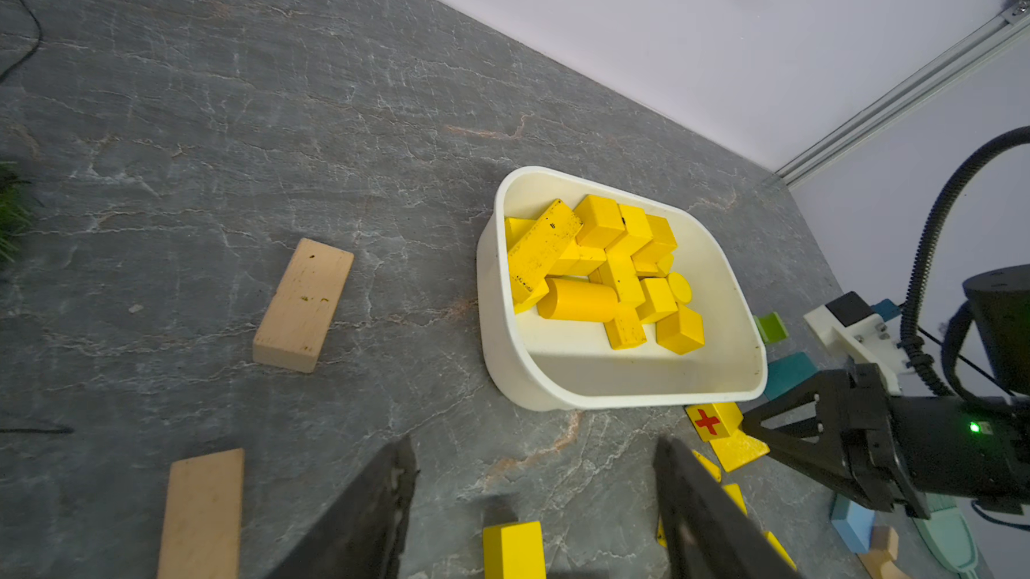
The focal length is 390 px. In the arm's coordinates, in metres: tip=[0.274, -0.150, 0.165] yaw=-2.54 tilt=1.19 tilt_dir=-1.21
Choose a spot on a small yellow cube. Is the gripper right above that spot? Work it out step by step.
Small yellow cube: at (656, 307)
Going straight down, the gripper lands at: (374, 515)
Offset right in the image: about 0.198 m
Offset up in the image: about 0.147 m
Image right, in the arm's axes = (cos(yaw), sin(yaw)) = (cos(-2.54), sin(-2.54)) = (-0.824, -0.566)
Image up, in the arm's axes = (-sin(yaw), cos(yaw)) = (0.566, -0.824)
Move = offset right * image right + offset up * image up = 0.198 * (-0.824, -0.566) + 0.147 * (0.566, -0.824) = (-0.080, -0.233) m
Target = tip + move = (0.274, -0.150) + (-0.080, -0.233) = (0.194, -0.383) m
Length of the move = sqrt((-0.080)^2 + (-0.233)^2) = 0.246 m
Lined up (within 0.02 m)? 0.246 >= 0.02, so no
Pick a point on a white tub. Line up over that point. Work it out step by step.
White tub: at (610, 379)
Going straight down, the gripper lands at: (374, 515)
Offset right in the image: about 0.164 m
Offset up in the image: about 0.092 m
Image right, in the arm's axes = (cos(yaw), sin(yaw)) = (cos(-2.54), sin(-2.54)) = (-0.824, -0.566)
Image up, in the arm's axes = (-sin(yaw), cos(yaw)) = (0.566, -0.824)
Move = offset right * image right + offset up * image up = 0.164 * (-0.824, -0.566) + 0.092 * (0.566, -0.824) = (-0.083, -0.169) m
Target = tip + move = (0.274, -0.150) + (-0.083, -0.169) = (0.191, -0.319) m
Length of the move = sqrt((-0.083)^2 + (-0.169)^2) = 0.188 m
Lined up before moving (within 0.02 m)? 0.188 >= 0.02, so no
